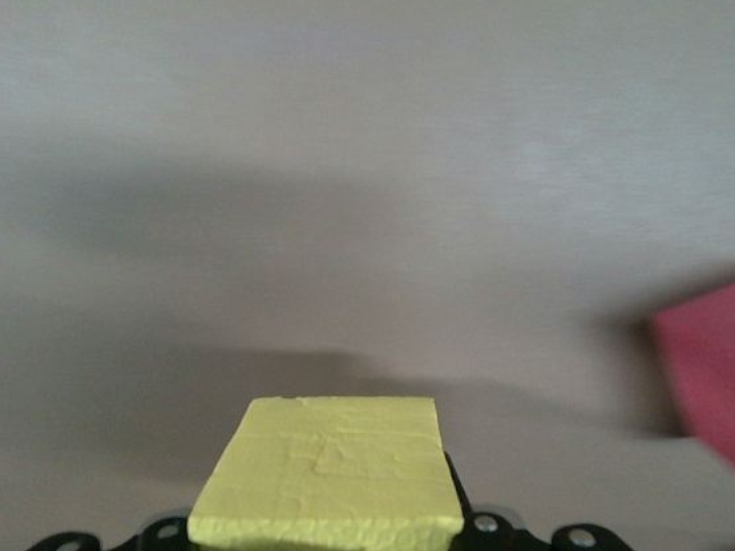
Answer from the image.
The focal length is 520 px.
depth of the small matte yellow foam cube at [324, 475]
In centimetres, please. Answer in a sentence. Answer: The estimated depth of the small matte yellow foam cube at [324, 475] from the camera is 12.1cm.
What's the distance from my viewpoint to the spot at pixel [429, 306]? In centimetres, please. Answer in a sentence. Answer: The camera is separated from the spot at pixel [429, 306] by 20.8cm.
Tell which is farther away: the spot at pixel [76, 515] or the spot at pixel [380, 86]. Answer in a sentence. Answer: Checking the spot at pixel [76, 515] against the spot at pixel [380, 86], the farther from the camera turns out to be the spot at pixel [76, 515].
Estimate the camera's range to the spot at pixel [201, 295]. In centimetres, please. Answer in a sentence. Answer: Looking through the camera, the spot at pixel [201, 295] is about 21.1cm away.
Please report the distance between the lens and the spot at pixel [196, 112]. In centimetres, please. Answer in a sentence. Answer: The range from the camera to the spot at pixel [196, 112] is 19.8cm.
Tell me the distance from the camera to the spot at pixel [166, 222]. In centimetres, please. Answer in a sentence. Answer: Relative to the camera, the spot at pixel [166, 222] sits at a depth of 20.6cm.
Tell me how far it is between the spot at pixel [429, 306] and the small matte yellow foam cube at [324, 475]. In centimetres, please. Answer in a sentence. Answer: The direct distance between the spot at pixel [429, 306] and the small matte yellow foam cube at [324, 475] works out to 10.1cm.
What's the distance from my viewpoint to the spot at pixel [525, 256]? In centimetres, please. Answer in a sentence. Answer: The camera sees the spot at pixel [525, 256] at a depth of 20.3cm.
